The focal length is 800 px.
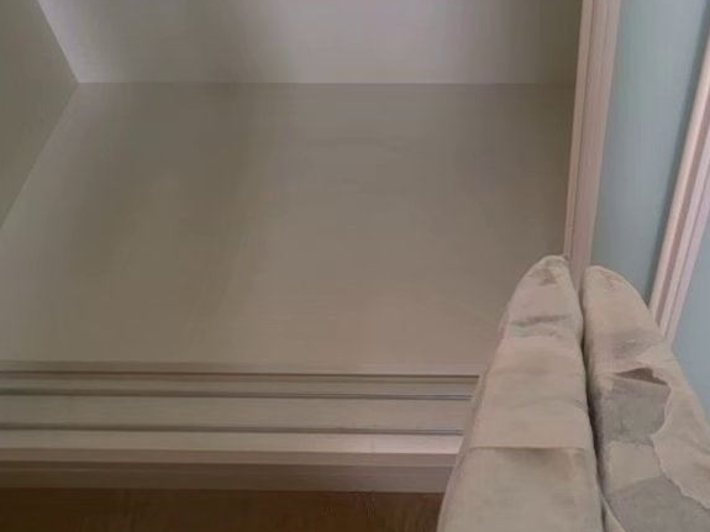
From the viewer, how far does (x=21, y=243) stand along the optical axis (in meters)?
0.985

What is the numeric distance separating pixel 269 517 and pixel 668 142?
1.810 feet

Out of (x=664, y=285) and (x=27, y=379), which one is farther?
(x=27, y=379)

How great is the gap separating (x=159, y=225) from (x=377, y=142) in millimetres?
274

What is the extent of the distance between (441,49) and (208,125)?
0.313m

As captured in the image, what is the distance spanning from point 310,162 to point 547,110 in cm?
30.5

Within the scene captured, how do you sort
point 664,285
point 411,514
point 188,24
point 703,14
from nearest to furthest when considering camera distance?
1. point 703,14
2. point 664,285
3. point 411,514
4. point 188,24

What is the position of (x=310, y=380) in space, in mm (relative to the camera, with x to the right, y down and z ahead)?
(-43, 116, 821)

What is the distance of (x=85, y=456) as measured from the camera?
0.828m

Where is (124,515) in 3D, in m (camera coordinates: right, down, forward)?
(-0.228, 0.252, 0.835)

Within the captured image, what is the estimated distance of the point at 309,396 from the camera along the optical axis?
81.0 centimetres

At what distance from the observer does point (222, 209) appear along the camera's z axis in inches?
38.56

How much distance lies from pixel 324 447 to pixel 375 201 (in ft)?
1.014

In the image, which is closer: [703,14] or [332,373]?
[703,14]

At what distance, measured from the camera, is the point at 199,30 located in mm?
1089

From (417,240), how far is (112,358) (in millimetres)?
342

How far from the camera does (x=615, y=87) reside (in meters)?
0.434

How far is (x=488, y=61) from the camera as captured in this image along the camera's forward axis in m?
1.062

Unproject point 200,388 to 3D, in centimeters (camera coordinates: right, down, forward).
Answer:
(-15.2, 12.4, 83.6)

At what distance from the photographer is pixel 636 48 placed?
1.355 feet

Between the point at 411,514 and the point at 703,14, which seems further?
the point at 411,514

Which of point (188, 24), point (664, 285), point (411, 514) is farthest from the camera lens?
point (188, 24)

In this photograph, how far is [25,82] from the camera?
1.057 m
